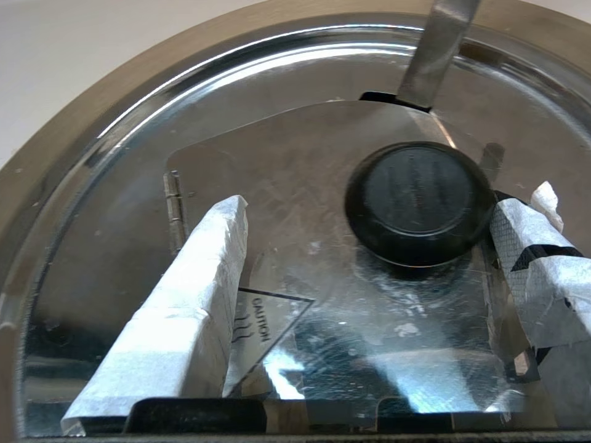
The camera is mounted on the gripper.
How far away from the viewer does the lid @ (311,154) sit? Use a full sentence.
In this image, the depth of the lid @ (311,154) is roughly 14.6 centimeters.

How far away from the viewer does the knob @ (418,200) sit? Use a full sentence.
In this image, the depth of the knob @ (418,200) is roughly 11.0 centimeters.

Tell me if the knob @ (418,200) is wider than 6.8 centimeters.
no

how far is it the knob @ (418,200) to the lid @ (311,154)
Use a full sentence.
In the real scene, the knob @ (418,200) and the lid @ (311,154) are separated by 5.2 centimeters, point to point.

